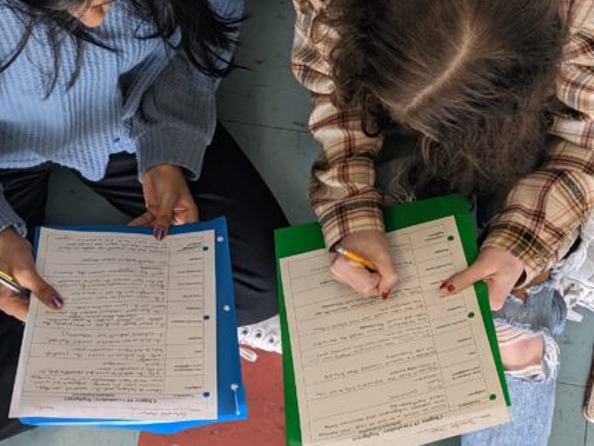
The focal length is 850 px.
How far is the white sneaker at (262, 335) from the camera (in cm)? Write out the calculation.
Edges: (238, 344), (281, 334)
True span parallel to the image plane ≈ 7.8 cm
Apparent span = √((281 − 238)² + (344 − 334)²) = 44 px
Depth = focal length × true span ÷ apparent span = 850 × 7.8 ÷ 44 = 150.7 cm
